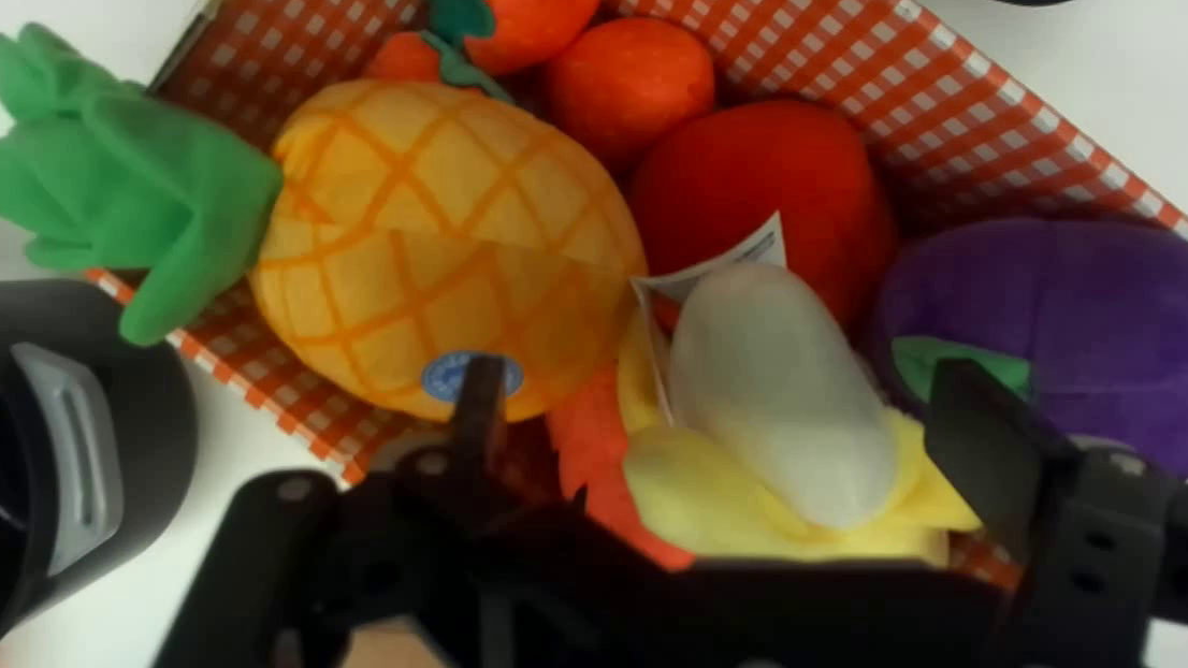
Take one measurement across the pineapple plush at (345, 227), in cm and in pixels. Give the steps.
Real size ~ 14.4 cm
Opposite edges: (3, 137), (632, 303)
Size in the image = sqrt((632 - 3)**2 + (303 - 137)**2) = 651 px
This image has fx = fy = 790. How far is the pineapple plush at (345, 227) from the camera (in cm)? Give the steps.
Depth = focal length * real size / size in the image = 790 * 14.4 / 651 = 17.5 cm
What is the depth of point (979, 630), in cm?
8.4
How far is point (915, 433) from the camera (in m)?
0.182
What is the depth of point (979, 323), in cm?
18.3
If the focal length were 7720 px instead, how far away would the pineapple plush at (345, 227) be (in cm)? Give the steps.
Depth = focal length * real size / size in the image = 7720 * 14.4 / 651 = 170.8 cm
